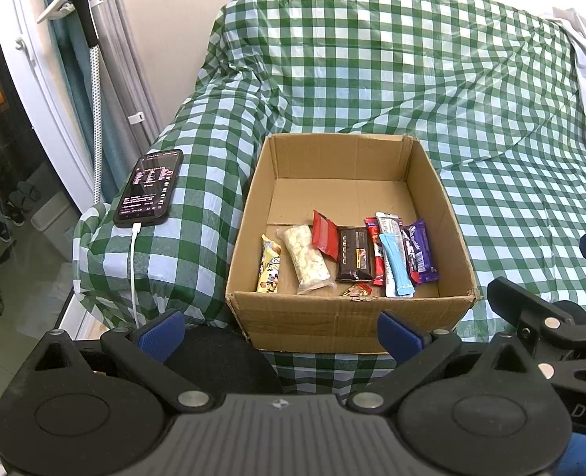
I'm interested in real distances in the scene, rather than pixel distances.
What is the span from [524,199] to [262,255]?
0.631 metres

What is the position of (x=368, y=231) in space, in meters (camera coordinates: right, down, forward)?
(0.125, -0.011, 0.484)

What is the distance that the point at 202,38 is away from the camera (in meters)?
0.882

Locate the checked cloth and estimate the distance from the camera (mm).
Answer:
(431,74), 661 mm

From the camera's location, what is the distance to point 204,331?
1.220 ft

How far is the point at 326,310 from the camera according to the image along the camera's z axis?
1.024 ft

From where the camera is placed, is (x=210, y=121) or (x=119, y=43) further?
(x=119, y=43)

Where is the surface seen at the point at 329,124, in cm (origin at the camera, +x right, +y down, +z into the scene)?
(10.0, -30.9, 77.1)

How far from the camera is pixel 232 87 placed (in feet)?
2.183

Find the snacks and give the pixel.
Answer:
(347,255)

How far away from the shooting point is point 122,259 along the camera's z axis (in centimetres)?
30.9

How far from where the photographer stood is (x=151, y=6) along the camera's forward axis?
2.407 ft

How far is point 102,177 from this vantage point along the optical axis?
831 millimetres

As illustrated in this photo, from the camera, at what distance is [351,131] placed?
2.296 ft

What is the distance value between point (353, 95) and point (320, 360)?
0.672 meters

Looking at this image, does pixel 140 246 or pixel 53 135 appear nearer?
pixel 140 246

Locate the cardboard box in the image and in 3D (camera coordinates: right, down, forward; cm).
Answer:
(343, 325), at (5.9, 10.2, 33.3)

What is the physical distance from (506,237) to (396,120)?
38.5 centimetres

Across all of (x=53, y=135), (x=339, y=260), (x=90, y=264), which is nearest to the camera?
(x=90, y=264)

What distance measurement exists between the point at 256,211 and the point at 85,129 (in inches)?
30.31
